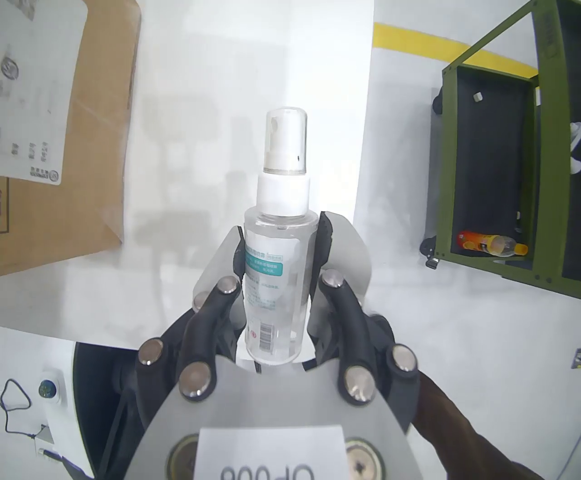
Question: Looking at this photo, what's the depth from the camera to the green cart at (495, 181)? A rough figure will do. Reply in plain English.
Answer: The distance between the lens and the green cart at (495, 181) is 72 centimetres.

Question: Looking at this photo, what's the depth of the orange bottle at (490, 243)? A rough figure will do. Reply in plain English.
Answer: The distance between the lens and the orange bottle at (490, 243) is 63 centimetres.

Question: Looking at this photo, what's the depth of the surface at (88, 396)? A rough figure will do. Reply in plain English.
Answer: The distance between the lens and the surface at (88, 396) is 52 centimetres.

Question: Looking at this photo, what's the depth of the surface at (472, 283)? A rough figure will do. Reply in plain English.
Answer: The distance between the lens and the surface at (472, 283) is 88 centimetres.

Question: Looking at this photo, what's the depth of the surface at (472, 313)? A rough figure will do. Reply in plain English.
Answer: The distance between the lens and the surface at (472, 313) is 89 centimetres.

